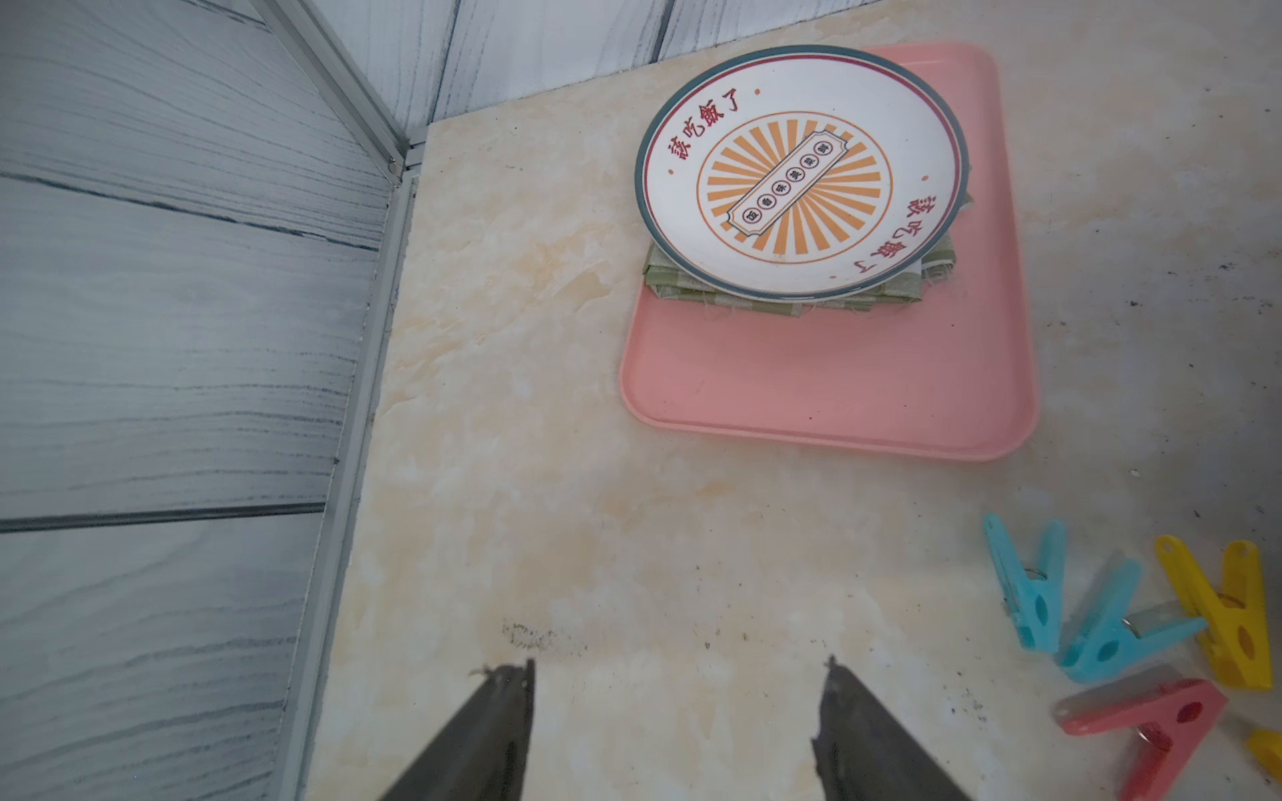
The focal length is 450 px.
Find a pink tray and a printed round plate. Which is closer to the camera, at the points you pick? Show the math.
Pink tray: pixel (915, 379), depth ≈ 24.4 cm
Printed round plate: pixel (803, 168), depth ≈ 29.3 cm
Depths: 24.4 < 29.3
Closer: pink tray
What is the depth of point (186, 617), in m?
0.260
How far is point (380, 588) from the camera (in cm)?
25.6
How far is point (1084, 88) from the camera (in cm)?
29.9
